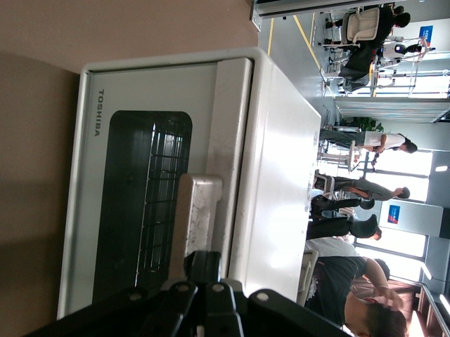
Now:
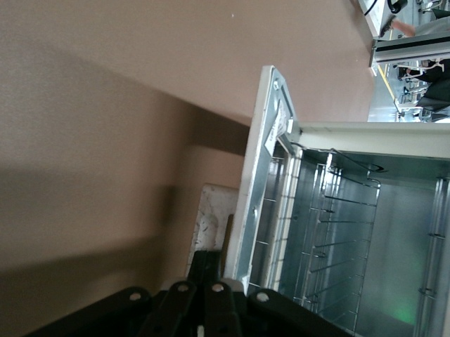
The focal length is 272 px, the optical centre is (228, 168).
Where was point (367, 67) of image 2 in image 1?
[247, 20]
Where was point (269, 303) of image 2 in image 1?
on the gripper
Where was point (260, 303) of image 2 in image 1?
on the gripper
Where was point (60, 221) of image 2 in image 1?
out of view
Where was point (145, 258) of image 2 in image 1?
out of view
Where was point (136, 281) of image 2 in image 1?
out of view
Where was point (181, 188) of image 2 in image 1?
out of view
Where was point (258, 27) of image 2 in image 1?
out of view
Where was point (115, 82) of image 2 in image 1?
out of view
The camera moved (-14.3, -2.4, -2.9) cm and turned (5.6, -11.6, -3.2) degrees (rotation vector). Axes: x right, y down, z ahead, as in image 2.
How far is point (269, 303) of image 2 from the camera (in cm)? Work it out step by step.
Match in image 1: it moves with the camera, so can't triangulate
Depth ≈ 9.7 cm
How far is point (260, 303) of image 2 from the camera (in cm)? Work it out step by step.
Match in image 1: it moves with the camera, so can't triangulate
Depth ≈ 9.8 cm
